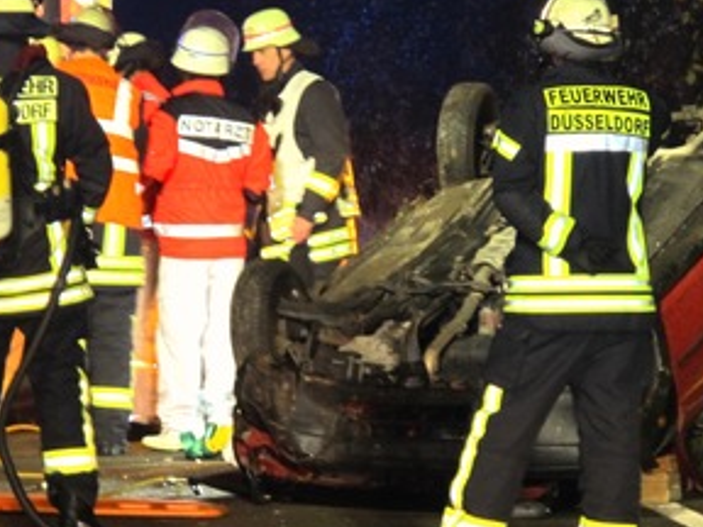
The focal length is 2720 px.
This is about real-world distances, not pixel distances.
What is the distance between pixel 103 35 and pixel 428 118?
1703cm

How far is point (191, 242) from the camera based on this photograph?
12.1 metres

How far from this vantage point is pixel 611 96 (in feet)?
28.3

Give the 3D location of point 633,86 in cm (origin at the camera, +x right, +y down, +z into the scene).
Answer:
(91, -57, 873)

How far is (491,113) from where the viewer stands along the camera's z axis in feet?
42.0

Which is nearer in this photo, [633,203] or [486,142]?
[633,203]

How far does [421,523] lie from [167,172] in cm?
277

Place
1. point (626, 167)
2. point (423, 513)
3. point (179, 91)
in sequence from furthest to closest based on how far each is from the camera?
point (179, 91) → point (423, 513) → point (626, 167)

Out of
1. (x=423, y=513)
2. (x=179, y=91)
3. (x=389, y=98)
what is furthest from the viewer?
(x=389, y=98)

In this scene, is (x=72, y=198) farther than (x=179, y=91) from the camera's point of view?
No

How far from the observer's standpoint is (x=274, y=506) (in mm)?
10510

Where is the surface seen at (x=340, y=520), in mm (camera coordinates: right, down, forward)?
(-41, 956, 10128)

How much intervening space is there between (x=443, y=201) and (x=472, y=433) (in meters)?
3.48

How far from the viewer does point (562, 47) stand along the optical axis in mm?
8642

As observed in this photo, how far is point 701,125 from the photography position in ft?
38.4

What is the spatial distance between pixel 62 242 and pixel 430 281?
249cm

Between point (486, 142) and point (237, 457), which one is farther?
point (486, 142)

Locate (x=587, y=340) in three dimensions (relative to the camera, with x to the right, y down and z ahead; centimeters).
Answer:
(74, 24, 859)

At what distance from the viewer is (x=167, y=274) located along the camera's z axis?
40.0ft

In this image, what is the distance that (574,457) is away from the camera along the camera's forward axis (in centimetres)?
1009

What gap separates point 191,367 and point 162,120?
1.14 meters

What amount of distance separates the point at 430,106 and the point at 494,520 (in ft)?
67.0

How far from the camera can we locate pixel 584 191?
8.60m
